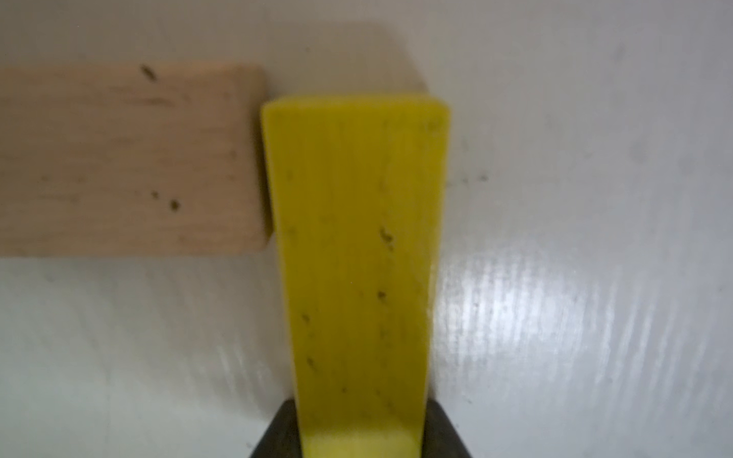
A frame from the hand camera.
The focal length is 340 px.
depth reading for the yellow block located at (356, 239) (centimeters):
6.2
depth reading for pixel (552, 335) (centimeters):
8.4
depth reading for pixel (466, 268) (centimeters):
7.7
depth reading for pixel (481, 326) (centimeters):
8.3
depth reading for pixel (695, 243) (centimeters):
7.3
